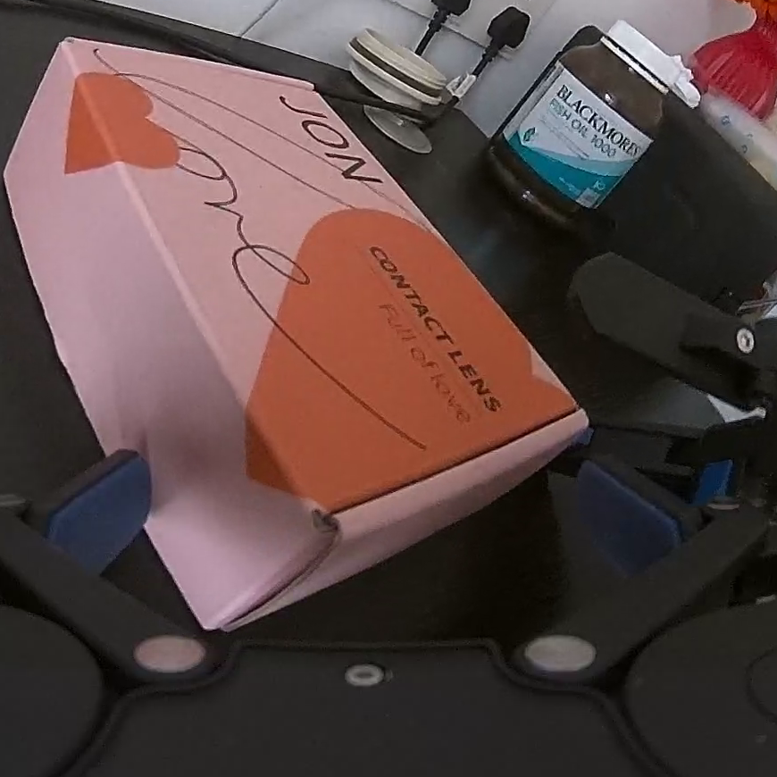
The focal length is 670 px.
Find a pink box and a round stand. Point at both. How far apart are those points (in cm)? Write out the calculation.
Pink box: at (261, 317), depth ≈ 14.8 cm
Round stand: at (405, 131), depth ≈ 48.0 cm
Gap in the image plane ≈ 13.9 cm
Depth gap = 48.0 - 14.8 = 33.2 cm
Straight-line distance = √(gap in the image plane² + depth gap²) = √(13.9² + 33.2²) = 36.0 cm
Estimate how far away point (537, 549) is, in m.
0.235
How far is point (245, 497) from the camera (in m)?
0.128
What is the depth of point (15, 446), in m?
0.151
